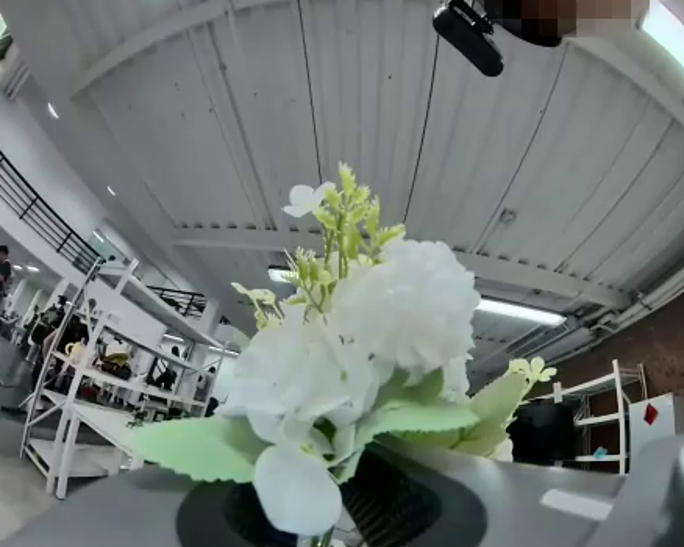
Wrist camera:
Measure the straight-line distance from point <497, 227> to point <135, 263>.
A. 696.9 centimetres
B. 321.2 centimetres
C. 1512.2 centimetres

B

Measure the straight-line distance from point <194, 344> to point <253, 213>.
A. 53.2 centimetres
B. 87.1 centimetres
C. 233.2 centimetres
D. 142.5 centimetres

C

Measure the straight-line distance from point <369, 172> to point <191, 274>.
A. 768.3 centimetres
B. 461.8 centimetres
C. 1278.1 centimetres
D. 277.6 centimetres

D

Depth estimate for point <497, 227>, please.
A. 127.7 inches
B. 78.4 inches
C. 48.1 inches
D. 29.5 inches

B

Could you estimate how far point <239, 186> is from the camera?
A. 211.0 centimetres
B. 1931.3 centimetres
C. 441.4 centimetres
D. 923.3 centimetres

A

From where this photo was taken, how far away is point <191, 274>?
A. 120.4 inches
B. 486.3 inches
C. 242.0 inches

A

